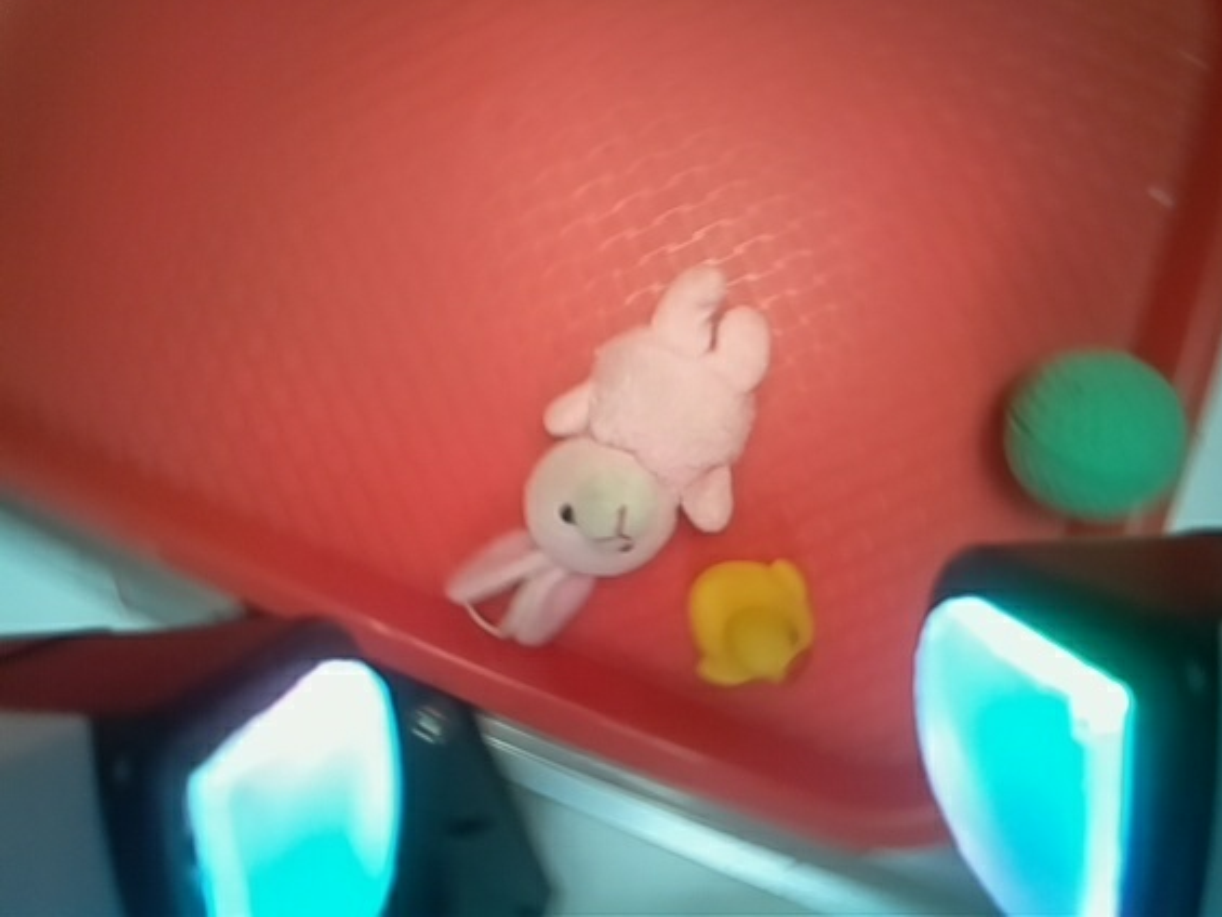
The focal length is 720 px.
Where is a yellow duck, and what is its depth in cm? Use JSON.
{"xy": [747, 604], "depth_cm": 19.1}
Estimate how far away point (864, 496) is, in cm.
20.6
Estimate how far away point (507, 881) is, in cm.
19.4
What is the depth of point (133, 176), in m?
0.21
